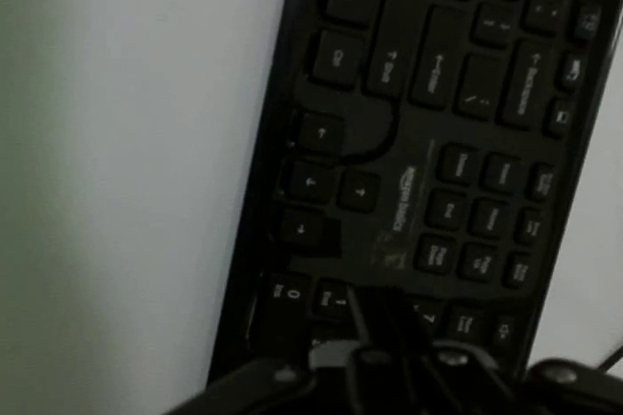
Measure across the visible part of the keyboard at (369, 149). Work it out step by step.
Real size ≈ 13.6 cm
Endpoints: (259, 127), (573, 192)
Apparent size = sqrt((573 - 259)^2 + (192 - 127)^2) = 321 px
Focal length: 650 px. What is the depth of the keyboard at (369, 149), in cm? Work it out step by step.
Distance = focal length * real size / apparent size = 650 * 13.6 / 321 = 27.5 cm
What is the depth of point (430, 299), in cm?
27.4
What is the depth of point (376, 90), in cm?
25.6
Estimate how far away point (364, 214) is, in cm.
26.6
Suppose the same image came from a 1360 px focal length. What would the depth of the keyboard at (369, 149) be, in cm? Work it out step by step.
Distance = focal length * real size / apparent size = 1360 * 13.6 / 321 = 57.6 cm
